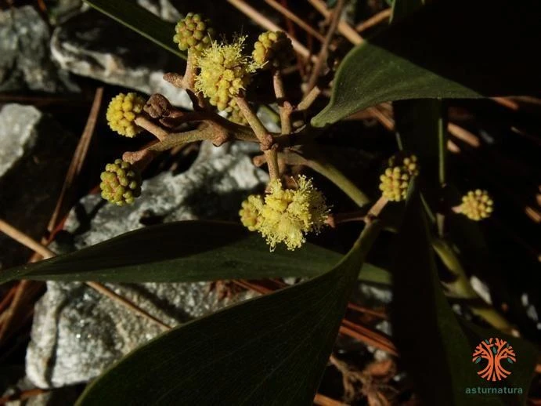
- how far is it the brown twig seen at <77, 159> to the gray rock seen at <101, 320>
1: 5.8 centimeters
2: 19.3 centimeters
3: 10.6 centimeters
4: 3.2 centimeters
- 4
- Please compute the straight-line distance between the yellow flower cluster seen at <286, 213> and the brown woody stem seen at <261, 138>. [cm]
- 1.0 centimeters
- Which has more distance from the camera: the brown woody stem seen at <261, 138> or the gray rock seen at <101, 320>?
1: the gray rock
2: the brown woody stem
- 1
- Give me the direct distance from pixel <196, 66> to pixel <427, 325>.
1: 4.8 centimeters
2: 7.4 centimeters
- 1
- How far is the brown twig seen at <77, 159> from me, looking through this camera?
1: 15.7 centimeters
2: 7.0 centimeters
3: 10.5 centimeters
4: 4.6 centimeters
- 1
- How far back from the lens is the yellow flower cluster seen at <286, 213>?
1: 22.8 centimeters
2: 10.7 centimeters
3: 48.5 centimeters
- 2
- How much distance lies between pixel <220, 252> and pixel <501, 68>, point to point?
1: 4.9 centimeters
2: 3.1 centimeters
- 1
